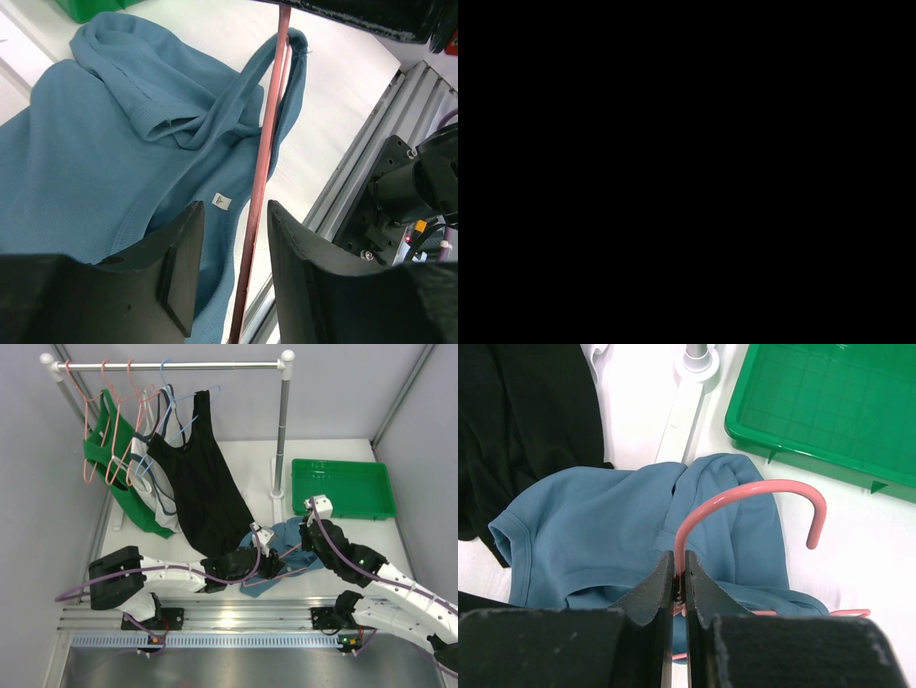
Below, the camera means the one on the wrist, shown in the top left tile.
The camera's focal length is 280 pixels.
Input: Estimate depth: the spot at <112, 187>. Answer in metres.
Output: 0.210 m
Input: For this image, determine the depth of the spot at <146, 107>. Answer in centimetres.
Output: 22.1 cm
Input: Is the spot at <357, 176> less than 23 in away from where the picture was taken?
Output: Yep
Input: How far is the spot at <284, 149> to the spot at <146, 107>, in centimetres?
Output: 16.6 cm
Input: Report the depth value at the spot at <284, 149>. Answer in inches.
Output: 12.7 in
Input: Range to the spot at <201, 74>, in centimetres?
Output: 28.3 cm
